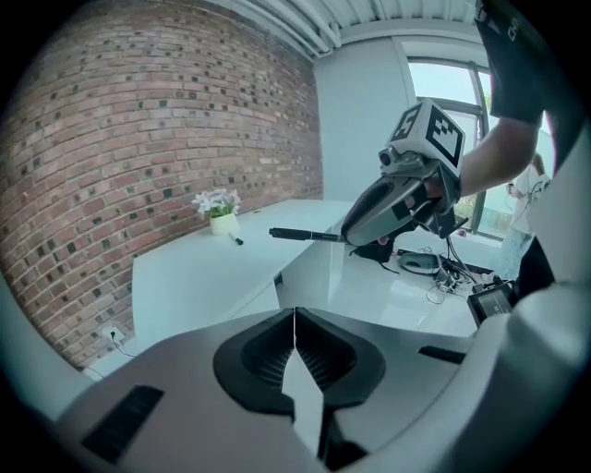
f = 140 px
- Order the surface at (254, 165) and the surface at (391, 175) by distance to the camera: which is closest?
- the surface at (391, 175)
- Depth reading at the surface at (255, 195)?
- 39.2 in
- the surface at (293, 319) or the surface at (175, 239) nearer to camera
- the surface at (293, 319)
